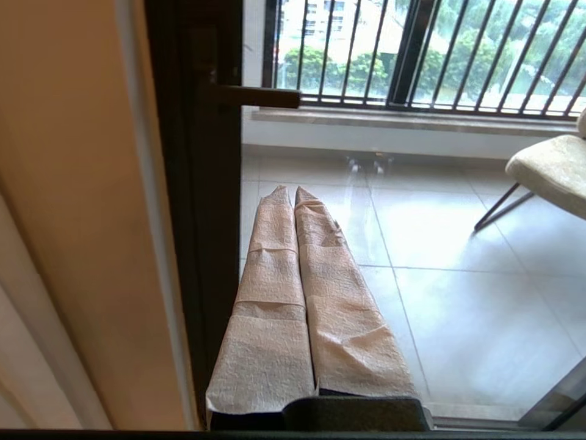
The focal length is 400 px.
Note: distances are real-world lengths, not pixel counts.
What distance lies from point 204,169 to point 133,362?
1.298 ft

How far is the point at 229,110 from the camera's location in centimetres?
50.5

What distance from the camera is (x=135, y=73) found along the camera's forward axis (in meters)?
0.424

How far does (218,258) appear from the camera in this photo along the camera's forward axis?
0.676 metres

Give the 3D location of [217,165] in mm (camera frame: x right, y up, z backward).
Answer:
(-105, 74, -558)

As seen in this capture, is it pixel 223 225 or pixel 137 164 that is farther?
pixel 223 225

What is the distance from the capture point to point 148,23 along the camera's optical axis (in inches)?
16.99

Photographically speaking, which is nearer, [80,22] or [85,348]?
[80,22]

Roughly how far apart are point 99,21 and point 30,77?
0.100m

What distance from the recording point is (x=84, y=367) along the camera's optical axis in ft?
2.358

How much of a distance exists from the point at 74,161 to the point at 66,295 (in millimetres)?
253

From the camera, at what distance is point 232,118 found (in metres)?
0.513

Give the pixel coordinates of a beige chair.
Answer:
[582,170]

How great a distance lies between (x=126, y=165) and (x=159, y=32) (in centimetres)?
15.4

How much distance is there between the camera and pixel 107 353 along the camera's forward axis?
688mm

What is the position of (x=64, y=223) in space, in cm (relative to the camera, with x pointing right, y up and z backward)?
(-30.0, -0.6, -50.5)

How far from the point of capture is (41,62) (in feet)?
1.248

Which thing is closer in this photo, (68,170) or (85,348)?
(68,170)

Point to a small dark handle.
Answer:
[257,96]
